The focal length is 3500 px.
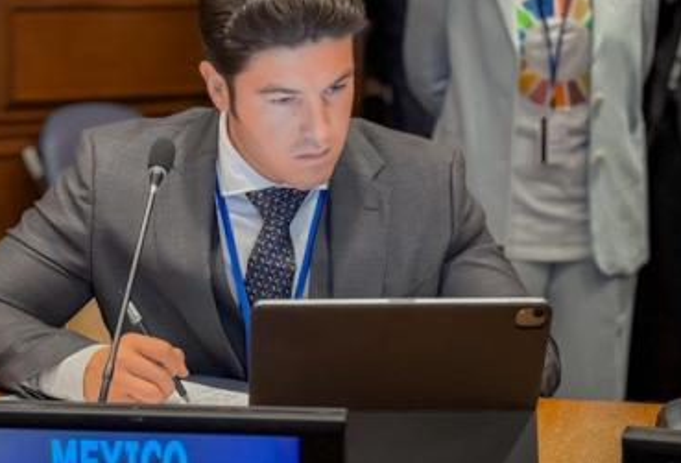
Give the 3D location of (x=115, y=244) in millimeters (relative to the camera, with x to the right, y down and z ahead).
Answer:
(-321, 18, 4986)

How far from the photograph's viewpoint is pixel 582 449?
14.5ft

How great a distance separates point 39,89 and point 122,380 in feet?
18.7

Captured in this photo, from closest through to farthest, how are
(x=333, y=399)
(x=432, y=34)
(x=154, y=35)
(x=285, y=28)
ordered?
(x=333, y=399) → (x=285, y=28) → (x=432, y=34) → (x=154, y=35)

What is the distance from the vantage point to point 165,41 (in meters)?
10.3

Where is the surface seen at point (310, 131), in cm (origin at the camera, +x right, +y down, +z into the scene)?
(-4, -13, 461)

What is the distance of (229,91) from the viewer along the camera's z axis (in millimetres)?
4771

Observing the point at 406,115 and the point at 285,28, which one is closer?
the point at 285,28

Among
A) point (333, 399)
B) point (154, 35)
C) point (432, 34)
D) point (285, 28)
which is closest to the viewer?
point (333, 399)

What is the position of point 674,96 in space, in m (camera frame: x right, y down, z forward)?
(0.84, -0.34, 8.83)

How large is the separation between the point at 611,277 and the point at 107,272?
2947mm

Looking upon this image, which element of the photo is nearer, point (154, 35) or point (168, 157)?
point (168, 157)

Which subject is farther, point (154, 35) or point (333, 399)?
point (154, 35)

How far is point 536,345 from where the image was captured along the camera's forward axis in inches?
151

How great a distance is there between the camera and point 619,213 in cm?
777

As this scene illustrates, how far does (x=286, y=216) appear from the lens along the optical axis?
4.91 m

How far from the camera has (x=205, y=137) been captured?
509cm

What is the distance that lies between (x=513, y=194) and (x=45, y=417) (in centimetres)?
423

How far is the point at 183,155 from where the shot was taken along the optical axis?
5046 mm

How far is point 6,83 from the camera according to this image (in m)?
9.76

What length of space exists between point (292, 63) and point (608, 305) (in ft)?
11.0

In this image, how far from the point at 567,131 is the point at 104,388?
12.2 feet

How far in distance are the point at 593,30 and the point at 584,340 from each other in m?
0.72
